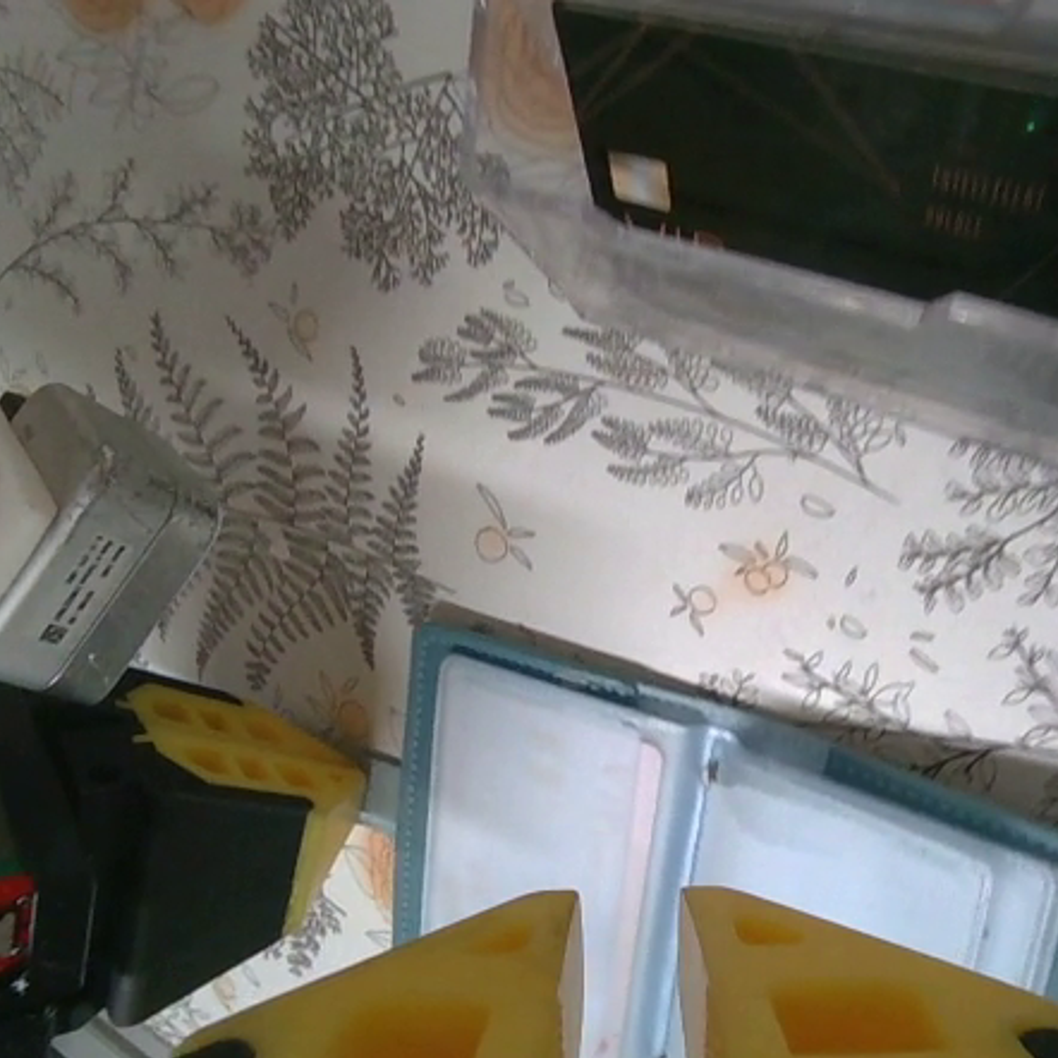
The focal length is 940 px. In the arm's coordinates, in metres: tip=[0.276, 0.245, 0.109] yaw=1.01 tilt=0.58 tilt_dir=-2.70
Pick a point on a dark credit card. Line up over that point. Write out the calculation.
Dark credit card: pixel (877, 168)
Spot straight below the gripper: (869, 696)
Offset right in the picture ≈ 0.010 m
Offset up in the picture ≈ 0.084 m
Picture right, in the arm's axes = (cos(yaw), sin(yaw)) = (cos(1.01), sin(1.01)) = (0.532, 0.847)
Picture up, in the arm's axes = (-sin(yaw), cos(yaw)) = (-0.847, 0.532)
Move = offset right × picture right + offset up × picture up = 0.010 × (0.532, 0.847) + 0.084 × (-0.847, 0.532) = (-0.066, 0.053) m
Goal = tip + move = (0.276, 0.245) + (-0.066, 0.053) = (0.210, 0.298) m
Length of the move = √((-0.066)² + 0.053²) = 0.085 m
Lined up before the move (within 0.02 m)? 0.085 ≥ 0.02, so no
